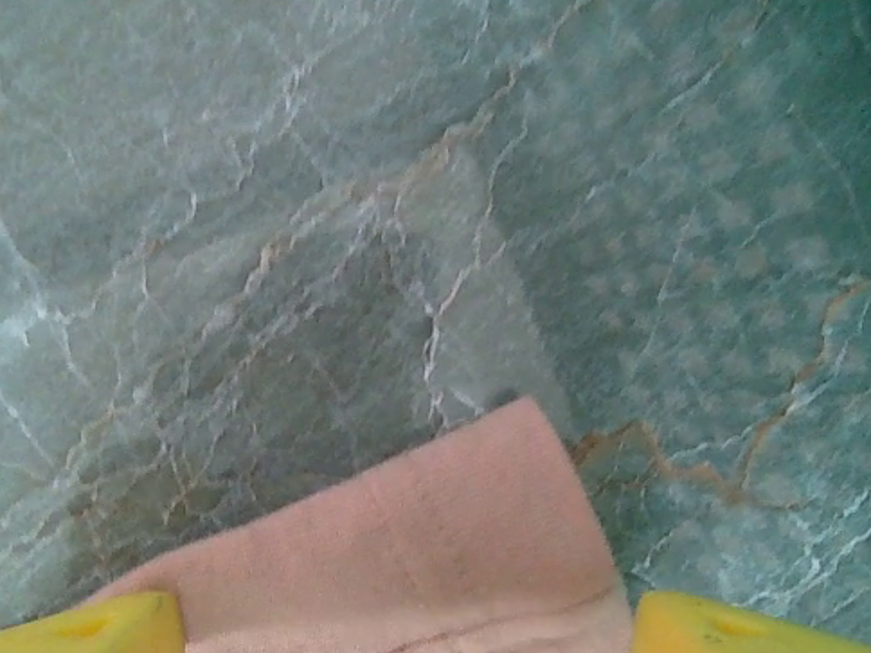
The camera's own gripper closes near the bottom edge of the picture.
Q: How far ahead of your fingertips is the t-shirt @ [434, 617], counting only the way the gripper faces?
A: Roughly 5 mm ahead of the tips.
